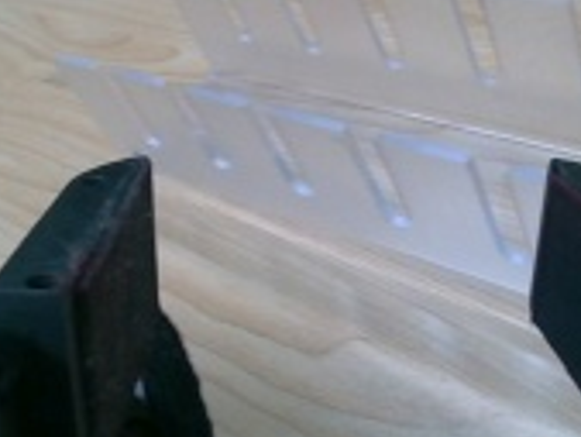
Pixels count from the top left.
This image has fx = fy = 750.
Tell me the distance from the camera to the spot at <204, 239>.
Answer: 297 millimeters
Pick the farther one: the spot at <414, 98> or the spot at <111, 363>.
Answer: the spot at <414, 98>
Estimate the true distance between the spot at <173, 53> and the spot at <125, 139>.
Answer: 96 millimeters
